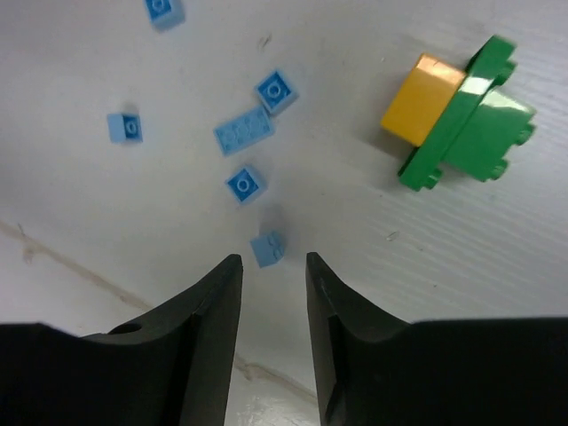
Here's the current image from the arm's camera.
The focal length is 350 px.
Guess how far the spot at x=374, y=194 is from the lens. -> Roughly 180 millimeters.
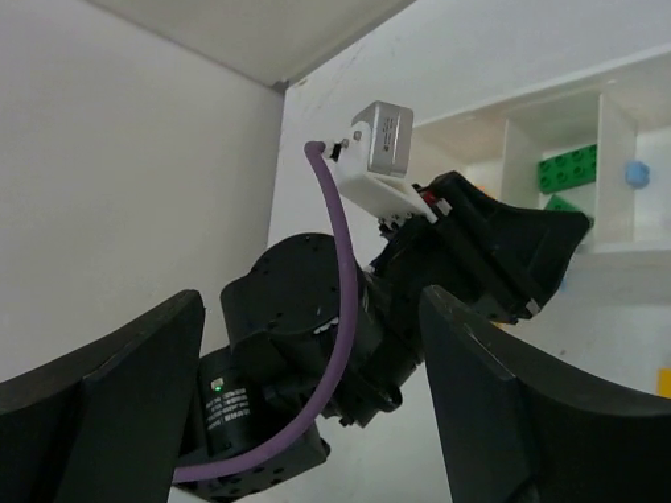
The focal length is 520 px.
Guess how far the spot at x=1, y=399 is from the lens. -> Roughly 73 millimeters.
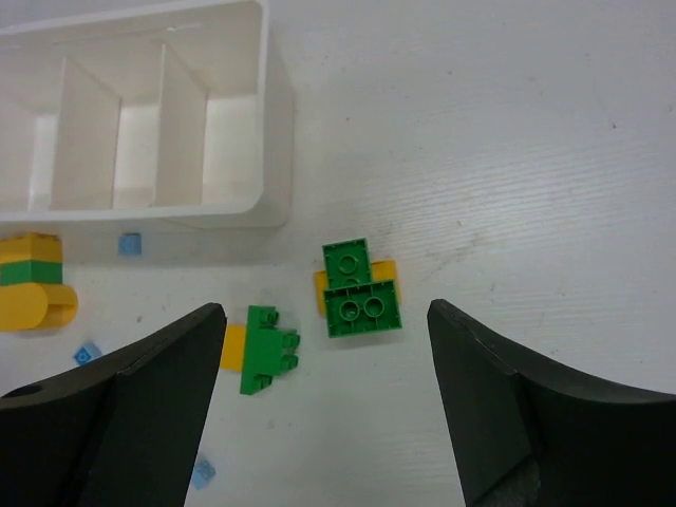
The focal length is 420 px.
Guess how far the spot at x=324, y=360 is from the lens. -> Roughly 319 millimeters.
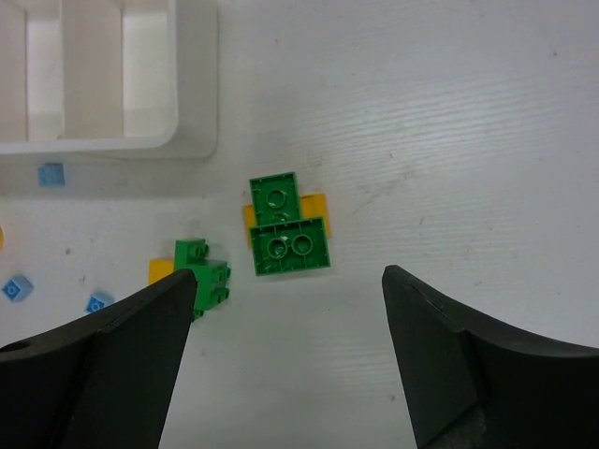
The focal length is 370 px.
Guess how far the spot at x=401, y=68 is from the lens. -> Roughly 267 millimeters.
